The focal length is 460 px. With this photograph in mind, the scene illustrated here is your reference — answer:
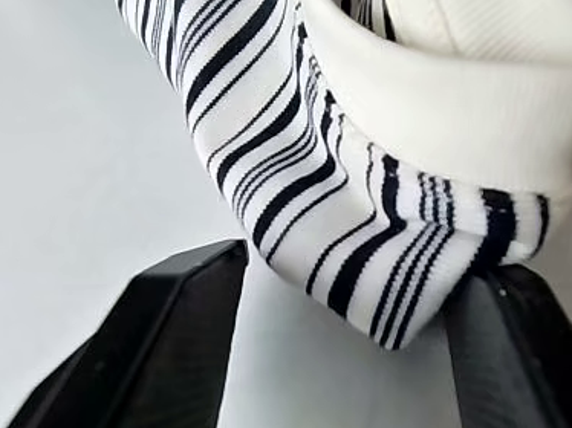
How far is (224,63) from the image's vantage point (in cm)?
12.2

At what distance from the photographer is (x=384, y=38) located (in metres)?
0.078

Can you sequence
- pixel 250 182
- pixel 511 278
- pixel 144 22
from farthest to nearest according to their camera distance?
pixel 144 22, pixel 250 182, pixel 511 278

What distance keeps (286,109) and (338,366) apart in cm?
5.7

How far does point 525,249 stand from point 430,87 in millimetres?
30

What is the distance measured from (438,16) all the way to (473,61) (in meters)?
0.011

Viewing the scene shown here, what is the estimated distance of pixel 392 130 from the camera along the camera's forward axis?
7.9 centimetres

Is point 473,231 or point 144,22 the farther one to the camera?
point 144,22

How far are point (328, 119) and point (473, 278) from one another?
0.138ft

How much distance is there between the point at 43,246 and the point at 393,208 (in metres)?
0.098

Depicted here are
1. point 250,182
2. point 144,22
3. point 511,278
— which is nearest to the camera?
point 511,278

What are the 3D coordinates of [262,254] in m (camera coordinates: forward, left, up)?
(0.095, 0.005, -0.008)

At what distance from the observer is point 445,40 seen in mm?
72

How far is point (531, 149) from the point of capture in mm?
68

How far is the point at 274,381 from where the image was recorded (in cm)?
9.9

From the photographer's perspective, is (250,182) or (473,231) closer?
(473,231)

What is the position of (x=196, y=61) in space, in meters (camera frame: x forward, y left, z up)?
(0.128, 0.023, 0.040)

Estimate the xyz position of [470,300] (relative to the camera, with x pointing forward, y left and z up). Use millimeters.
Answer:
(74, -31, -15)

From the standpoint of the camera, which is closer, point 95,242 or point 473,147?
point 473,147

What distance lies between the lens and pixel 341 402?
0.305 ft

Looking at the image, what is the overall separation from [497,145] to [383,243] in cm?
2.6

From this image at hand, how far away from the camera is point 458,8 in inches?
2.83

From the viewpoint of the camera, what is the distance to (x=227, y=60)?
122 mm
